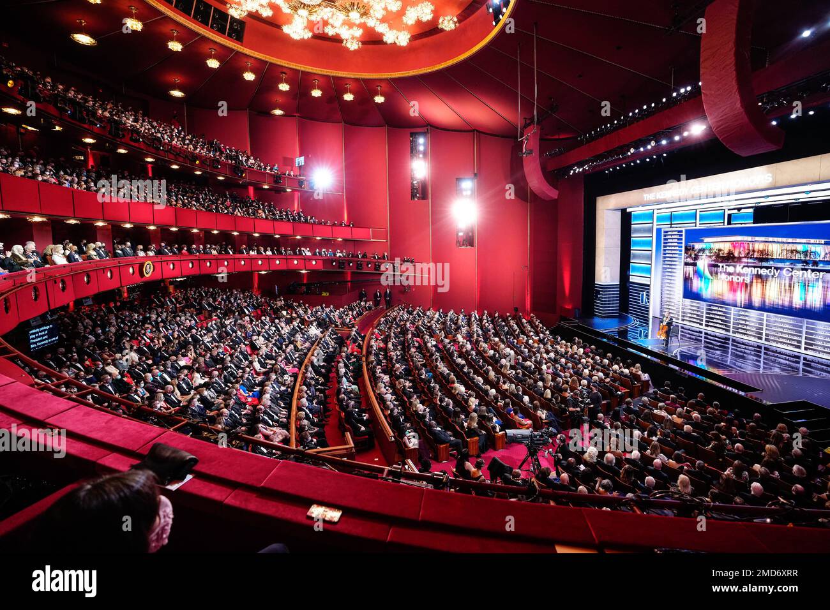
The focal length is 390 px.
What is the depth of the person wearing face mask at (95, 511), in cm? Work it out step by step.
Edge pixels: (39, 518), (173, 517)
Actual span ≈ 35.6 cm
Span in the image = √((173 − 39)² + (518 − 517)²) = 134 px
Distance from the camera = focal length × actual span ÷ span in the image = 390 × 35.6 ÷ 134 = 103.6 cm
